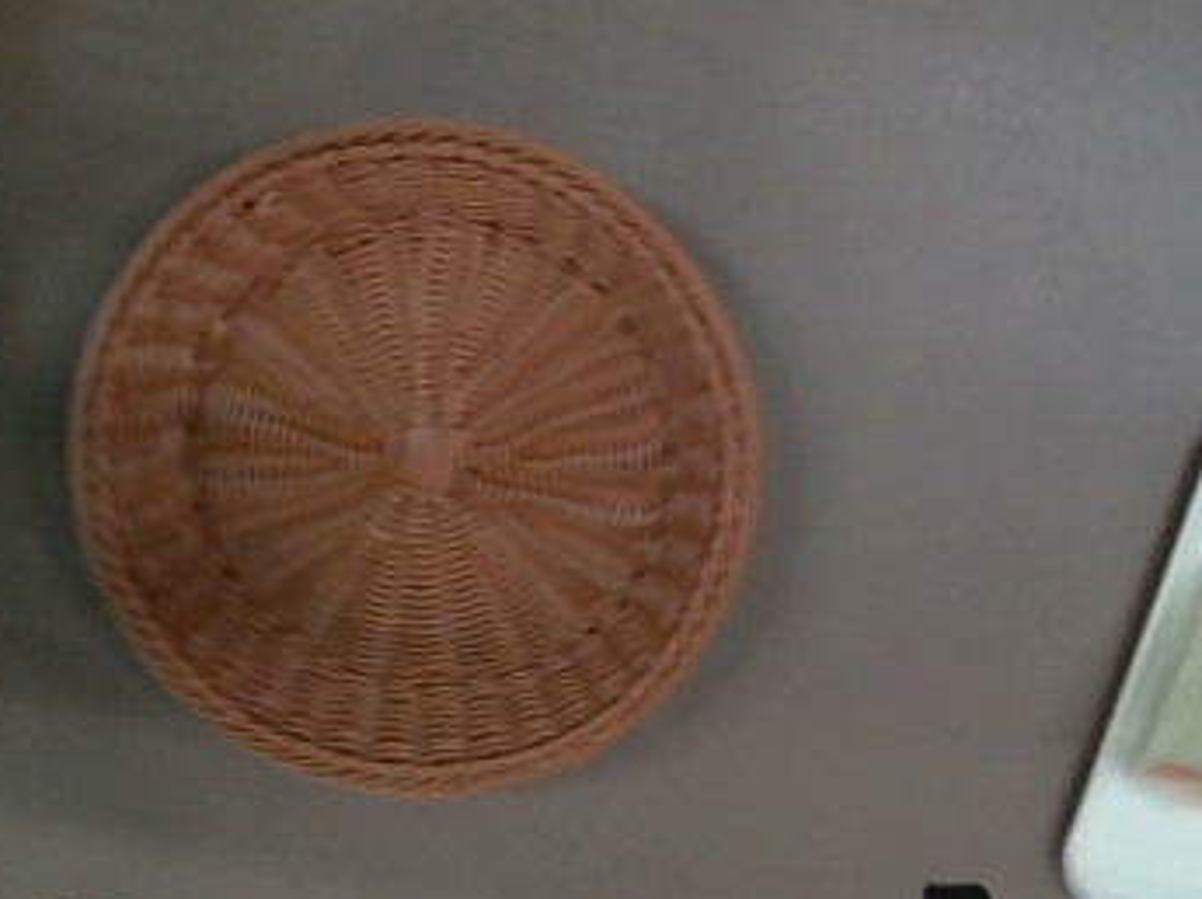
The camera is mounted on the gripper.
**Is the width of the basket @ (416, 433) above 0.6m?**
no

